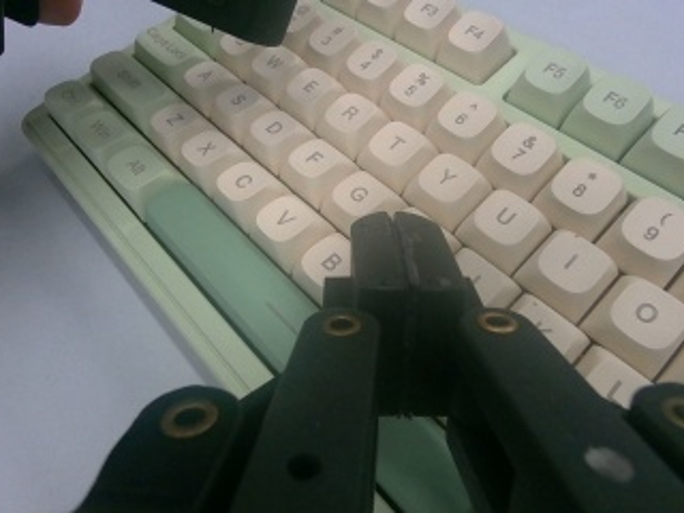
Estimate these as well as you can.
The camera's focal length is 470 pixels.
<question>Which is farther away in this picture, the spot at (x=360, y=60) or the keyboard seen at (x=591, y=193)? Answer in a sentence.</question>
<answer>It's the spot at (x=360, y=60).</answer>
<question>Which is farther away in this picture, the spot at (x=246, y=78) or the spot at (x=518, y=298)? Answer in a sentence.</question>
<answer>It's the spot at (x=246, y=78).</answer>
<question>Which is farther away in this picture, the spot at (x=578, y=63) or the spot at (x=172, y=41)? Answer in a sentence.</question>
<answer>It's the spot at (x=172, y=41).</answer>
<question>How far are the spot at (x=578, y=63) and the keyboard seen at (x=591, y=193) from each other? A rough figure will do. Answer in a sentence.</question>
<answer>I'd say 43 millimetres.</answer>
